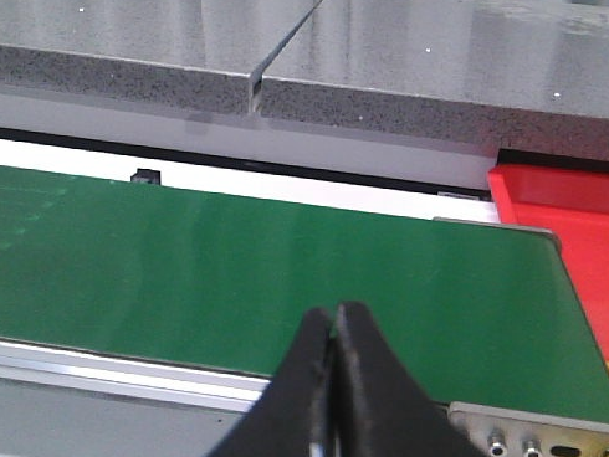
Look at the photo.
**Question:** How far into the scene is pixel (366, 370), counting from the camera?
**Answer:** Depth: 0.089 metres.

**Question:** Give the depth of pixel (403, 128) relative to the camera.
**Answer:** 0.524 metres.

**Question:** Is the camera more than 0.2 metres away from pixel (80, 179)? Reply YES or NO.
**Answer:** YES

